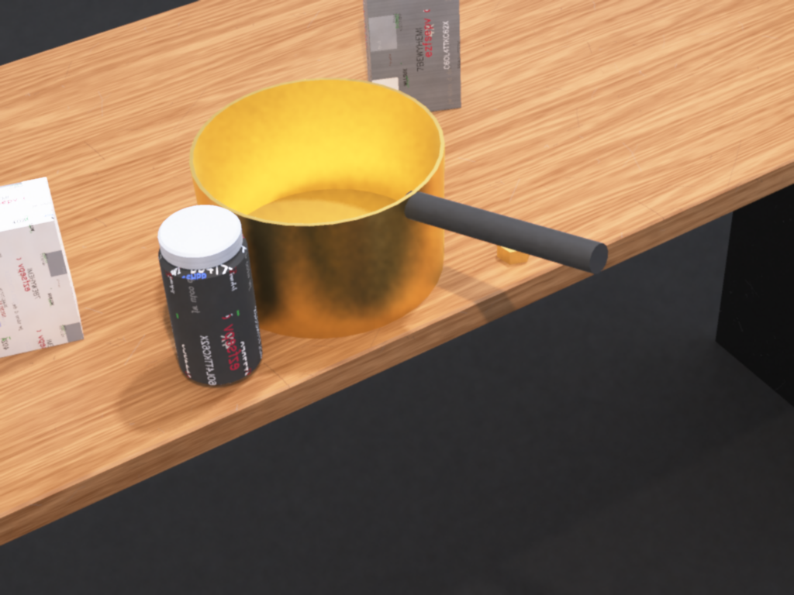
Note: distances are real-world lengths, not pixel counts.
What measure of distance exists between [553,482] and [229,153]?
3.942ft

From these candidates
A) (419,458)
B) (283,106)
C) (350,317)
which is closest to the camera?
(350,317)

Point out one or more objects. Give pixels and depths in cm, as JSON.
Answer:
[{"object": "pot", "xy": [341, 176], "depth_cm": 127.0}]

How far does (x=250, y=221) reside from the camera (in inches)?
42.23

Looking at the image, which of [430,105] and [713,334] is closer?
[430,105]

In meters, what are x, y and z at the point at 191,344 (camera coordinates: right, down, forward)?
(-0.152, 0.035, 1.073)

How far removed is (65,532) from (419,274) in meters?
1.272

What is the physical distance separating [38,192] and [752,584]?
1372 millimetres

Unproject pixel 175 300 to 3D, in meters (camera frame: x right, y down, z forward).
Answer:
(-0.160, 0.002, 1.050)

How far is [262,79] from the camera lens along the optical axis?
4.683ft

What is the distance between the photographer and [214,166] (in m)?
1.192

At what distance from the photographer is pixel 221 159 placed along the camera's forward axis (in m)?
1.199

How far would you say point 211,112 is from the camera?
4.550 feet

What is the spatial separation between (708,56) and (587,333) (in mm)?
1141

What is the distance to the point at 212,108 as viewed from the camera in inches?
54.80

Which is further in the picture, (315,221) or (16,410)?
(315,221)

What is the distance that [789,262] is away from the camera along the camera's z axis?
7.330 ft

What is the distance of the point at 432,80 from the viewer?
53.09 inches
